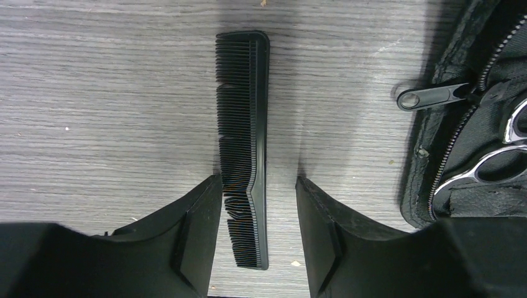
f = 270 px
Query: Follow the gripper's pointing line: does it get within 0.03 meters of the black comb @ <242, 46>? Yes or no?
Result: No
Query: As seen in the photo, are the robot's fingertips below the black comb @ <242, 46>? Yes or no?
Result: Yes
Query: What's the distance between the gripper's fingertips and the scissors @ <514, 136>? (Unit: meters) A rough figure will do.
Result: 0.12
